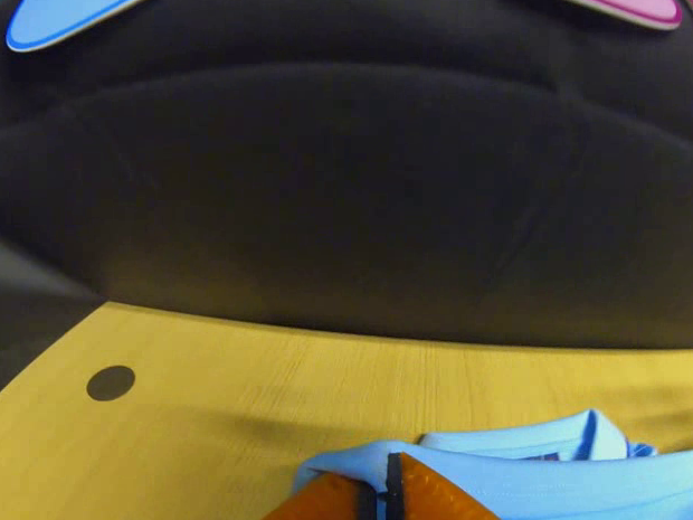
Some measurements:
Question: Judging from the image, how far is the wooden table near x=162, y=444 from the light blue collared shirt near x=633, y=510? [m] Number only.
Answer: 0.336

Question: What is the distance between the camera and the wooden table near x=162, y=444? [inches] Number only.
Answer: 8.3

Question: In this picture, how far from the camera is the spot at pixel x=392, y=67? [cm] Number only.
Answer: 16.8

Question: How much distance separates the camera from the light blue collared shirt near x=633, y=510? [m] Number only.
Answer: 0.112

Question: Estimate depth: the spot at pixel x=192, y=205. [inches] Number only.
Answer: 9.9

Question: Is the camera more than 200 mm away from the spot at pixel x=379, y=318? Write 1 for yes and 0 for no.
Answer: 1

